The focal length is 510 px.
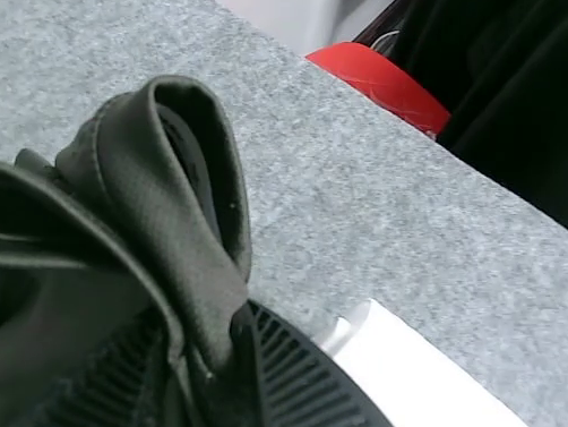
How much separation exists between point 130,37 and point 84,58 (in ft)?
0.107

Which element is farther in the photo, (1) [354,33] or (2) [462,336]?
(1) [354,33]

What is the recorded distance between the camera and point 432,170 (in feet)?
1.030

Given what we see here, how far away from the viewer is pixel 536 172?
459 mm

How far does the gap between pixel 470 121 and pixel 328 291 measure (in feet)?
1.090

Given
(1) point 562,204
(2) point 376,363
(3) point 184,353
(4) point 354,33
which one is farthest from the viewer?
(4) point 354,33

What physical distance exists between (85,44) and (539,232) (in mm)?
294

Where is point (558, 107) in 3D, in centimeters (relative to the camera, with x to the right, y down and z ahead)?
(22.1, -8.6, 43.1)

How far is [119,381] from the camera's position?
9.4 centimetres

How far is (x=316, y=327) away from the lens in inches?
10.25

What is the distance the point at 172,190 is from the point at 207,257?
1.8 centimetres

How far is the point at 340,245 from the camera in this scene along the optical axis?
283 millimetres

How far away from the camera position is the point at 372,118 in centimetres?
32.5

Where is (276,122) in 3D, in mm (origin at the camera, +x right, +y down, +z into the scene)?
(-5, -55, 313)

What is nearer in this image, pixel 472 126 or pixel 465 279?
pixel 465 279

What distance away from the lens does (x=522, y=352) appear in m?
0.270

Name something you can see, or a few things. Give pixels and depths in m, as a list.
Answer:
- hanging black cloth (532, 57): 0.443 m
- black shirt (123, 203): 0.117 m

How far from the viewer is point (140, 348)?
0.104 m
